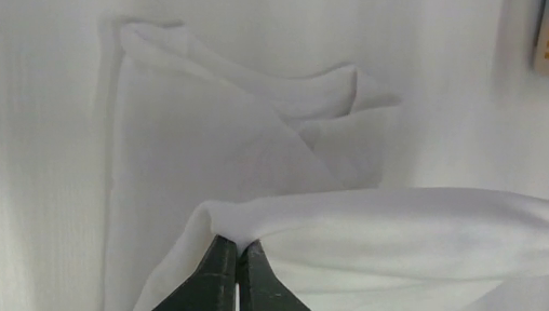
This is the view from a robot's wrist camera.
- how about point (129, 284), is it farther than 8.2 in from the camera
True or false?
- true
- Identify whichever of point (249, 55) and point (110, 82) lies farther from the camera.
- It's point (249, 55).
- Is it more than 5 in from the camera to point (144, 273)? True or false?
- true
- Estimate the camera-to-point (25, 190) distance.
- 9 in from the camera.
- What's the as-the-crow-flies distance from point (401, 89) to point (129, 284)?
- My estimate is 10 in.
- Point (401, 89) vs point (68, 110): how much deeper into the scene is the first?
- It's 6 in farther away.
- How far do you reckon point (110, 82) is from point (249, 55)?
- About 4 in, straight-line.
